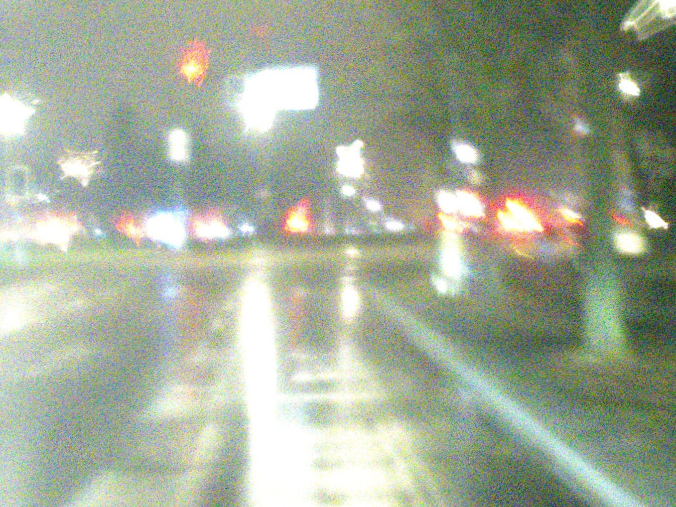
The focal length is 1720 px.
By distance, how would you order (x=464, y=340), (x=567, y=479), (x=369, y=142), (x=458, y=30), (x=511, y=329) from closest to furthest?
(x=567, y=479), (x=464, y=340), (x=511, y=329), (x=458, y=30), (x=369, y=142)

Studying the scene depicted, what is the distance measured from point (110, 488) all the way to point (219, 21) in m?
43.7

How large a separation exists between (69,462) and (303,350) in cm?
4289

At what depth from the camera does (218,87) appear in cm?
5369

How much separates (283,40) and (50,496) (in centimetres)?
4406

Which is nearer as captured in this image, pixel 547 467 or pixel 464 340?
pixel 547 467

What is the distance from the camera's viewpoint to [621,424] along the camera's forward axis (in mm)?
12680

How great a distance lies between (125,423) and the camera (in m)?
13.9

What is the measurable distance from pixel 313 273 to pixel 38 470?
1678 inches

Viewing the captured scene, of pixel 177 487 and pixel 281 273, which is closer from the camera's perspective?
pixel 177 487

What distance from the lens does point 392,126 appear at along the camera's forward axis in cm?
5380

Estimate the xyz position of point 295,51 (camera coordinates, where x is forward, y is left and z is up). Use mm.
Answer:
(53690, 1337, 6261)

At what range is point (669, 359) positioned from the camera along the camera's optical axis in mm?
19326

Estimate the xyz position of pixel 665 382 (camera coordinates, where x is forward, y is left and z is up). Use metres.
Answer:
(16.76, -3.18, -1.25)

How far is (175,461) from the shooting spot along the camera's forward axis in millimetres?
11838

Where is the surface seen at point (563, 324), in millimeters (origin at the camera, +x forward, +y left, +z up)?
(25920, -3386, -1051)

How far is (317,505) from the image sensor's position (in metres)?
53.8

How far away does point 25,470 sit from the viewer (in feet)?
37.1

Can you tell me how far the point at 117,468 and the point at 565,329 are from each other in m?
14.4

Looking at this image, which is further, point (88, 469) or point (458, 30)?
point (458, 30)

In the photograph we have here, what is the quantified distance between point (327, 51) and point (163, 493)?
44.0 m

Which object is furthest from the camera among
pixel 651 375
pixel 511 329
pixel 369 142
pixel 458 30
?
pixel 369 142

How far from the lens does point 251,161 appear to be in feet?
177
